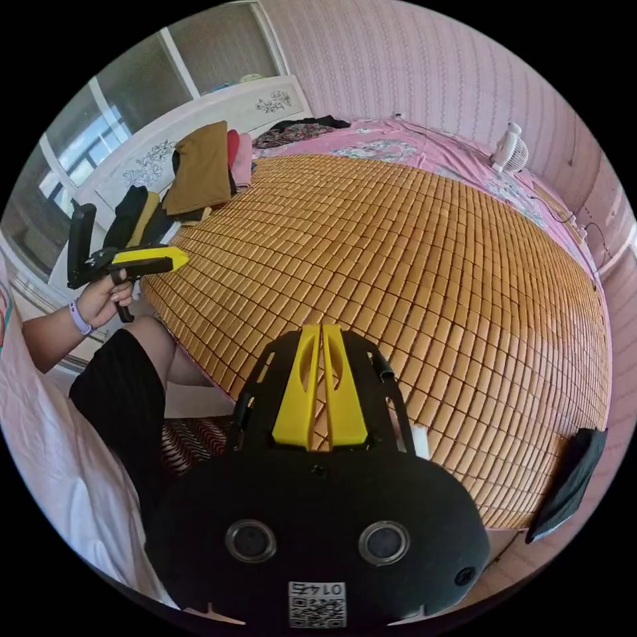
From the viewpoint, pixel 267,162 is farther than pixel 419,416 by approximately 445mm.
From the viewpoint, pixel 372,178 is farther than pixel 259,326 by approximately 132mm.
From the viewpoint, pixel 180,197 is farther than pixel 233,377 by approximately 142mm.
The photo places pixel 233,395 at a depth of 284mm.
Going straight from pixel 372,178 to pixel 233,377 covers 640mm.
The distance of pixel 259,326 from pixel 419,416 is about 290mm.
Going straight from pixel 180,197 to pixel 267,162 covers 463mm.
